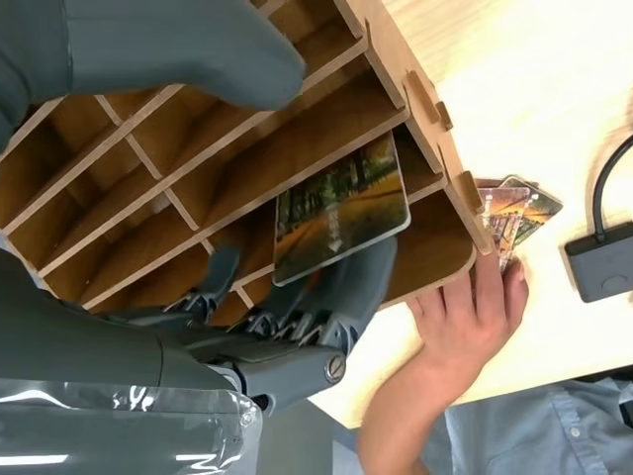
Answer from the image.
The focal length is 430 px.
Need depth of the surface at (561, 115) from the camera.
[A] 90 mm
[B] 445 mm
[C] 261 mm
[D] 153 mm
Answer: [C]
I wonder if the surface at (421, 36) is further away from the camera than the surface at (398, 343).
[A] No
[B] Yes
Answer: [A]
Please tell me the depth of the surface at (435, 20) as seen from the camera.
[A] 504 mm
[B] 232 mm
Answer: [B]
